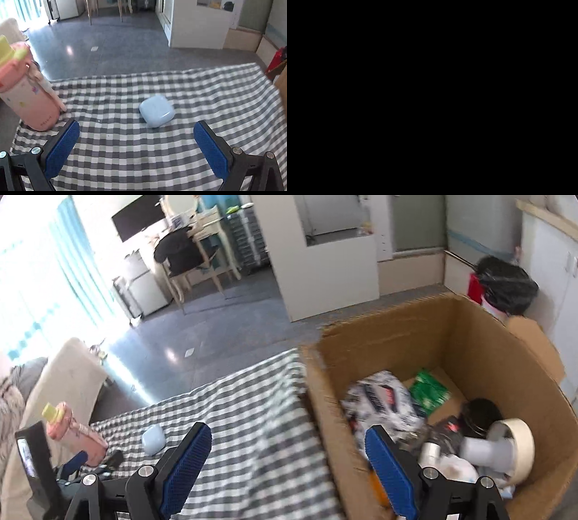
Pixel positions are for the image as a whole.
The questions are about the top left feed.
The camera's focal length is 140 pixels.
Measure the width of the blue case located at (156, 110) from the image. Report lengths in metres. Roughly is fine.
about 0.05 m

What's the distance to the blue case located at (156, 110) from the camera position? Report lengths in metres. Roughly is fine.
about 0.21 m

